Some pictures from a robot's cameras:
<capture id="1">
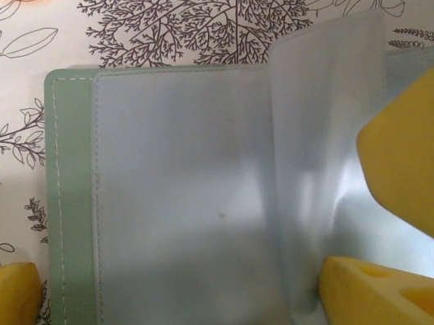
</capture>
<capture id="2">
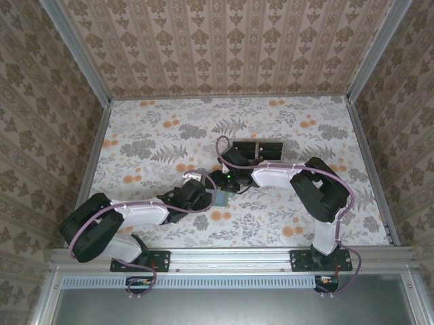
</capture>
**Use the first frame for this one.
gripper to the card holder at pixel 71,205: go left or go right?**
left

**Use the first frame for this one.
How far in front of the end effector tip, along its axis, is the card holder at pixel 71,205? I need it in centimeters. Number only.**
0.6

